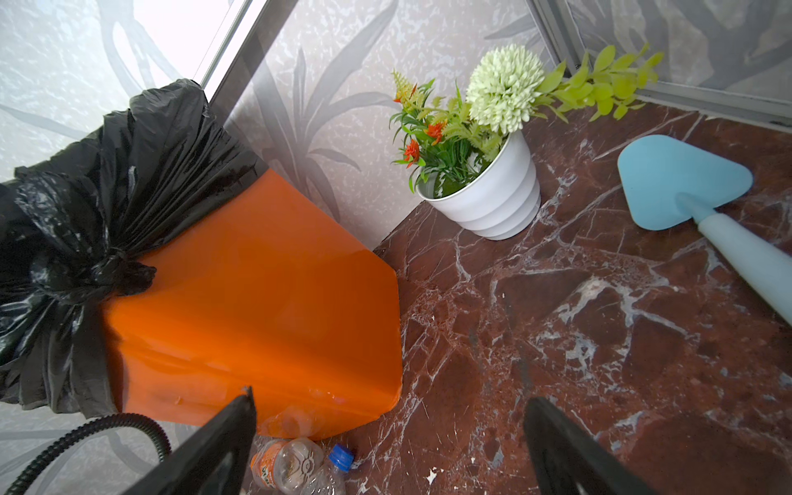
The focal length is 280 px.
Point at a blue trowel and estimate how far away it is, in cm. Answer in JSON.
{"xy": [680, 181], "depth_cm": 24.5}
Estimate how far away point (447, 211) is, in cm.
32.5
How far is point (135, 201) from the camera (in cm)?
20.8
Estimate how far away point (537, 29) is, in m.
0.443
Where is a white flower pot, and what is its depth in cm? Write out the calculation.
Location: (493, 207)
Opposite edges: (449, 218), (535, 172)
Span in the image = √((535 - 449)² + (218 - 172)²) = 98 px
True span ≈ 10.5 cm
Distance from the camera = focal length · true span / span in the image = 280 · 10.5 / 98 = 30.0 cm
